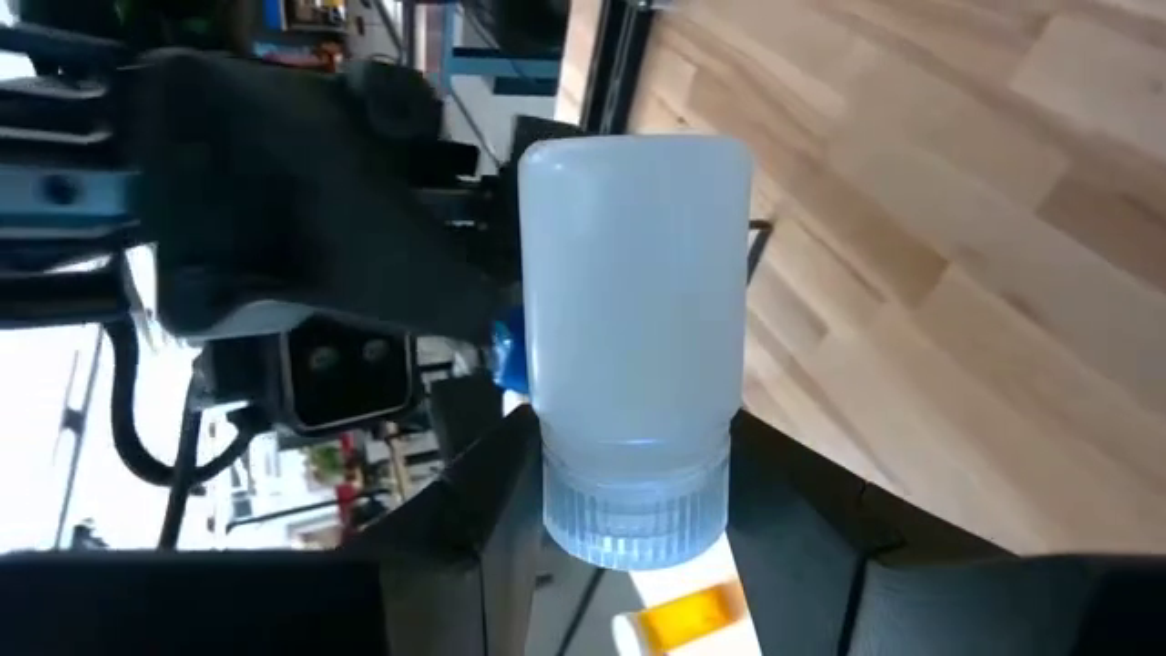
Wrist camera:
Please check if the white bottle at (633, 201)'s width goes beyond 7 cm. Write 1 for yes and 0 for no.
0
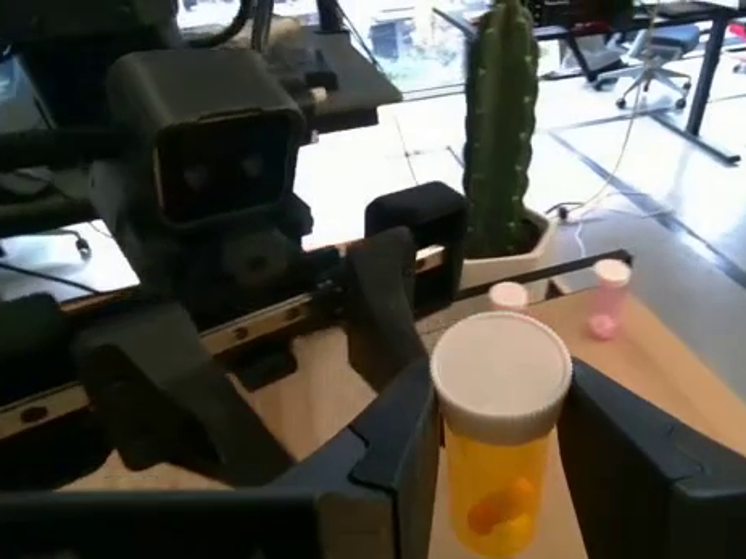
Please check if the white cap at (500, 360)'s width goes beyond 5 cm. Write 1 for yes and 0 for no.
0
